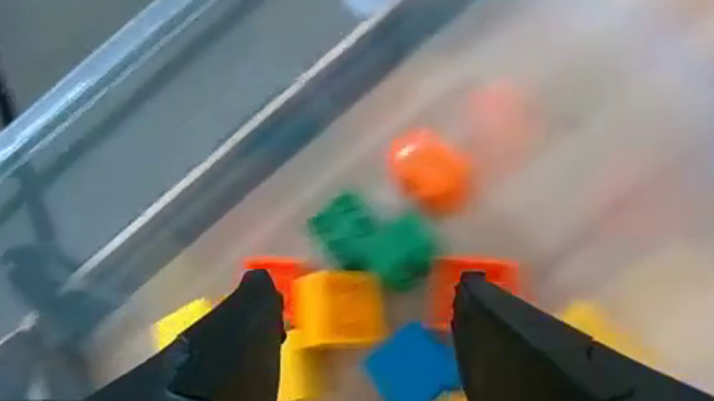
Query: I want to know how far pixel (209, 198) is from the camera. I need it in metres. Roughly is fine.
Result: It's 0.31 m away.
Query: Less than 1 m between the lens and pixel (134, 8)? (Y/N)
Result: N.
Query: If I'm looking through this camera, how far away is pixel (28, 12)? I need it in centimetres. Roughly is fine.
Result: I'd say 192 cm.
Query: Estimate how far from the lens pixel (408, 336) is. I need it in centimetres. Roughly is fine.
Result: 22 cm or so.
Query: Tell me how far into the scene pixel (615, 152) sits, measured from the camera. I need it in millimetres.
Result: 253 mm from the camera.
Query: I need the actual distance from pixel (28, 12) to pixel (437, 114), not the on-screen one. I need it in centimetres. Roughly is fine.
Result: They're about 219 cm apart.
